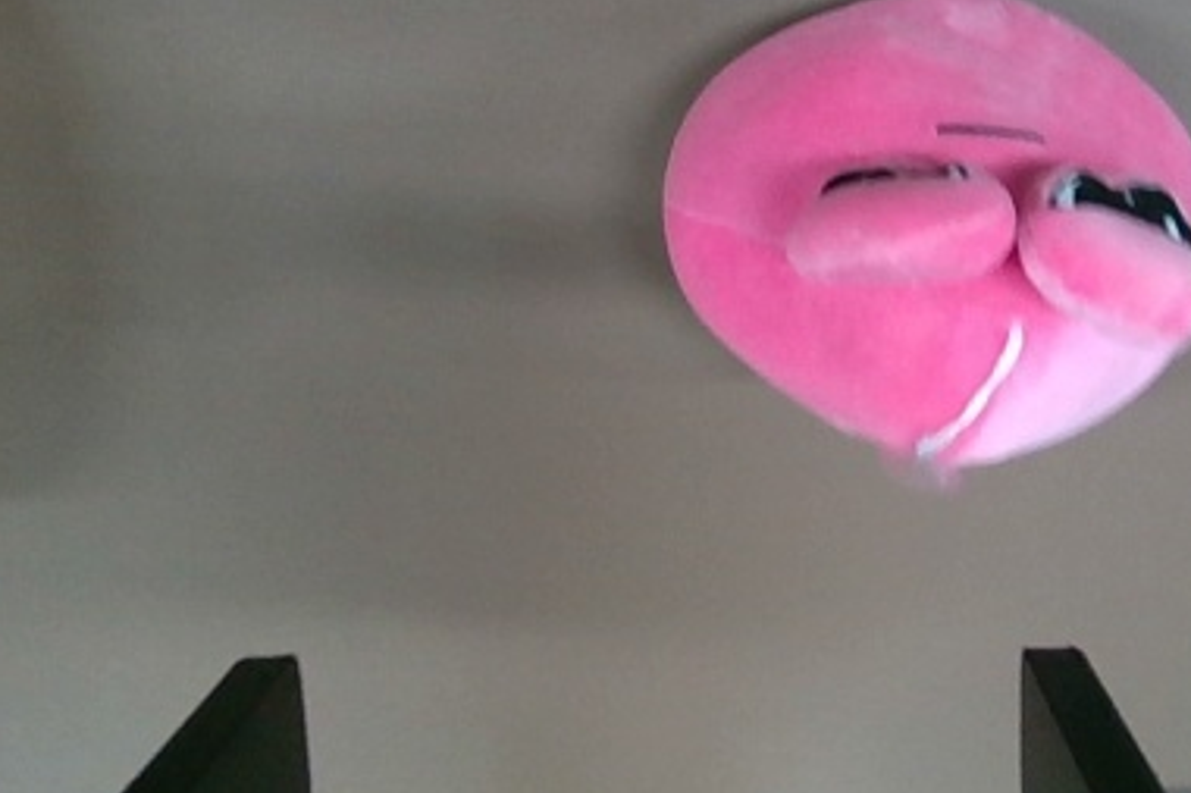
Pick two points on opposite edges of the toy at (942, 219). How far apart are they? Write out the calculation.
Physical span ≈ 15.7 cm
Opposite edges: (779, 383), (1109, 53)
Span in the image = √((1109 − 779)² + (383 − 53)²) = 467 px
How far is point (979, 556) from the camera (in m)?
0.537
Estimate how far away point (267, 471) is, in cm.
54.1
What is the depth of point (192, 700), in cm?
58.0
